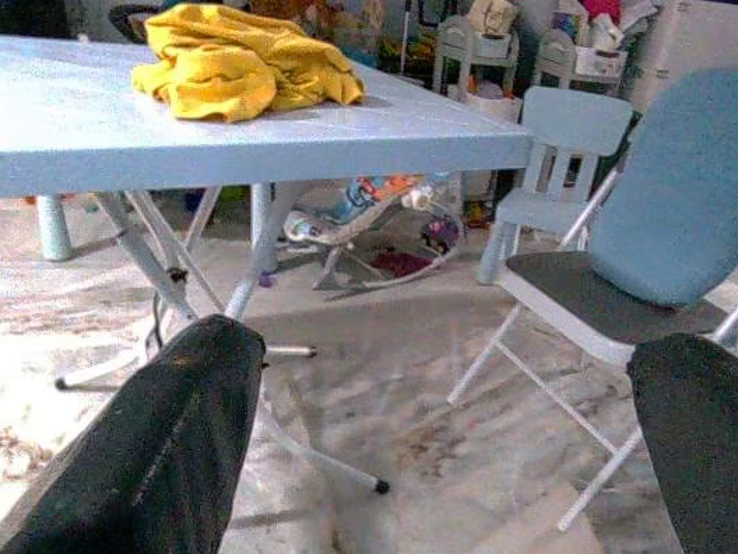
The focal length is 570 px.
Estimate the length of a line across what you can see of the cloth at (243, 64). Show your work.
Actual size ~ 22.9 cm
Endpoints: (160, 59), (353, 71)
Apparent size = sqrt((353 - 160)**2 + (71 - 59)**2) = 193 px
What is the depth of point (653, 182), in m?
1.051
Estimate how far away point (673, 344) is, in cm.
9.4
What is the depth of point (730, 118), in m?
0.982
